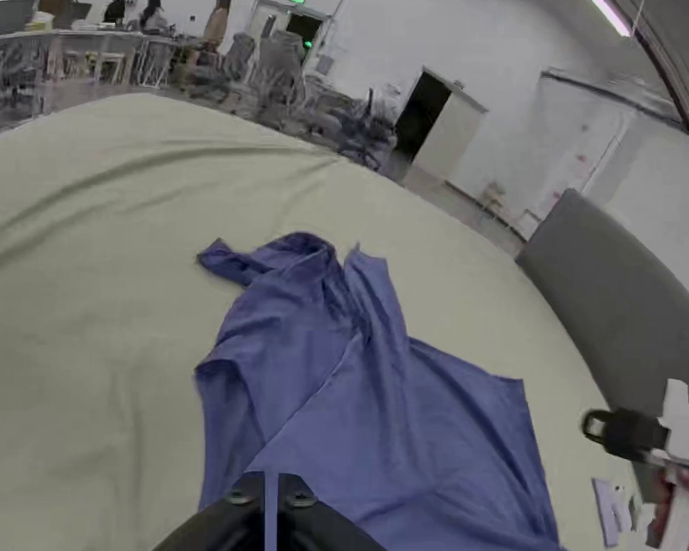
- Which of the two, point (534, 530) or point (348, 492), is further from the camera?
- point (534, 530)
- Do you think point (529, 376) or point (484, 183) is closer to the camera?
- point (529, 376)
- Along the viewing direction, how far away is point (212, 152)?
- 73.8 centimeters
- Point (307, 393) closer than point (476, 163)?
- yes
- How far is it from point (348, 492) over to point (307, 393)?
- 10.8 centimeters
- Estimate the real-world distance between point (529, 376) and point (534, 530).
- 38.5 centimeters
